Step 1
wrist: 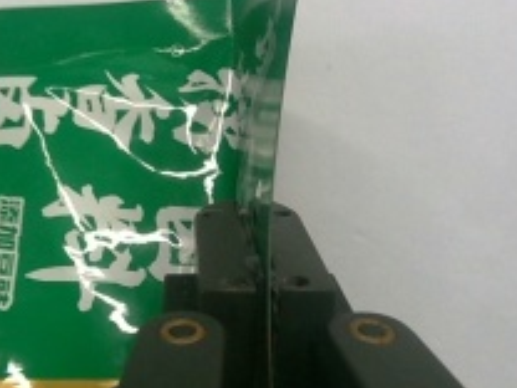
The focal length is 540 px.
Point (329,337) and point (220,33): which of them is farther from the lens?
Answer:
Point (220,33) is the more distant one.
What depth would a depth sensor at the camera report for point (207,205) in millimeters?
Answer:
133 mm, roughly.
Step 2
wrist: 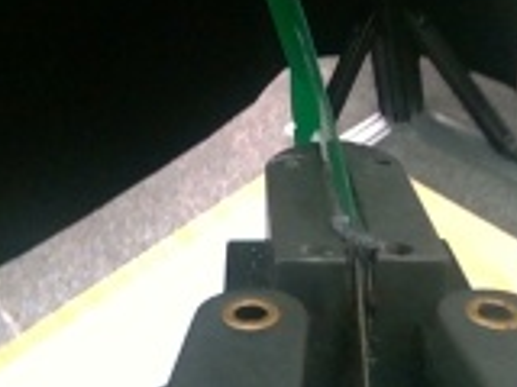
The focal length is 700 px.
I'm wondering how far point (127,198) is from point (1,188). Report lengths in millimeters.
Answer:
324 mm or so.
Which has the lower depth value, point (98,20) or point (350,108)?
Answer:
Point (98,20) is the nearer one.
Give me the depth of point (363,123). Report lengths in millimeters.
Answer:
It's roughly 1674 mm from the lens.
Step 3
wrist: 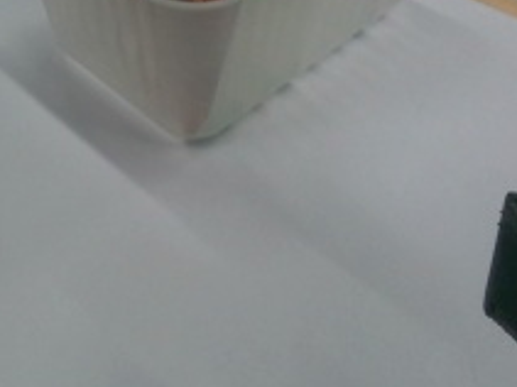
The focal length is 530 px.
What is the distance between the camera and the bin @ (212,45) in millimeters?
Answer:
I'd say 216 mm.
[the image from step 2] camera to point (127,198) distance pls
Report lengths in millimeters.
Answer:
Looks like 1544 mm.
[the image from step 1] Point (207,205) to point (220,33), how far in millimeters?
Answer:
My estimate is 63 mm.
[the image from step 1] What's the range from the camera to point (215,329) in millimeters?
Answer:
74 mm or so.
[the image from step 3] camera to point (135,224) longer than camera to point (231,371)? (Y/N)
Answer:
Y
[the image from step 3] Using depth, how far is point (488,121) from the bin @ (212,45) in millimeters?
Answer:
Estimated: 174 mm.
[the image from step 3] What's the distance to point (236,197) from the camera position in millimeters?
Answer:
259 mm, roughly.
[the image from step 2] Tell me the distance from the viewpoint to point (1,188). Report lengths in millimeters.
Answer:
The depth is 1274 mm.
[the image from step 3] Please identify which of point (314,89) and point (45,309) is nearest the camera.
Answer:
Point (45,309) is nearer.
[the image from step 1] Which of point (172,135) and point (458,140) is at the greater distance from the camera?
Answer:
Point (458,140), by depth.
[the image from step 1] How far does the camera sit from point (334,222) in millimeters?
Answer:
Point (334,222) sits about 158 mm away.
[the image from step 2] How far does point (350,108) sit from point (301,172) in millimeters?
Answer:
I get 1643 mm.
